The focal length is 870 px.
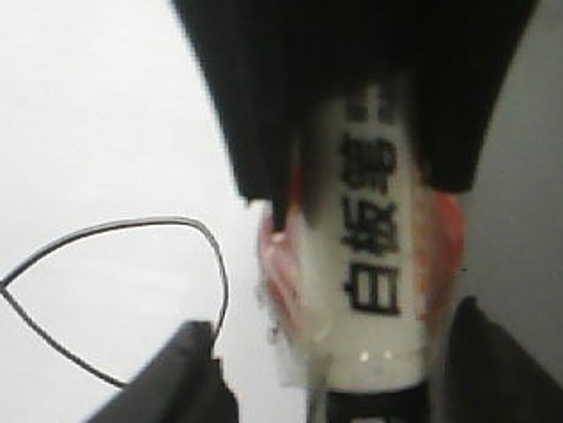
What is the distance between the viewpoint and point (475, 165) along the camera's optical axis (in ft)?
0.327

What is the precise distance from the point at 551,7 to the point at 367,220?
46.97 inches

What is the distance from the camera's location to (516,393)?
101mm

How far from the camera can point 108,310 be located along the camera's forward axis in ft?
1.184

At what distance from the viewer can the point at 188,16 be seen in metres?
0.083

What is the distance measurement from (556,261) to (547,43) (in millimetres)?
309

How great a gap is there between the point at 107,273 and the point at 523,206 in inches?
34.16

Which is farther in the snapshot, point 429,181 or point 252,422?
point 252,422

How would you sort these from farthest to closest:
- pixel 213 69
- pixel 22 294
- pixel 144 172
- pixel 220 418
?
1. pixel 144 172
2. pixel 22 294
3. pixel 220 418
4. pixel 213 69

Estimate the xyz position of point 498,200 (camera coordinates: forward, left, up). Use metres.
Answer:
(1.150, -0.291, 0.014)

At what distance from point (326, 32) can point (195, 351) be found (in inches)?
1.76

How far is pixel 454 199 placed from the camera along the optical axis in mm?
108

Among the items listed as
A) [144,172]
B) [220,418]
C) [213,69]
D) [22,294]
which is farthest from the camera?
[144,172]

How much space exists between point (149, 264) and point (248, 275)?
0.049 m

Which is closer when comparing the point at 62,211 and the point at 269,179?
the point at 269,179

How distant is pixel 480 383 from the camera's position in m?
0.106

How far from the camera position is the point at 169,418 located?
3.71 inches

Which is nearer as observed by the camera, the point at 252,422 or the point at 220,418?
the point at 220,418

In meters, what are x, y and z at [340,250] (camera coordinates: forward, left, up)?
(0.099, -0.007, -0.004)

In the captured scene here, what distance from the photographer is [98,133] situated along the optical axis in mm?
364

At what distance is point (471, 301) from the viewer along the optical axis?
0.405 ft

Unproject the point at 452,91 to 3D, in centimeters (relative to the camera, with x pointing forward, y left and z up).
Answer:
(9.0, -1.8, 1.3)

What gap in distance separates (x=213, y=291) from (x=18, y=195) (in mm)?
93
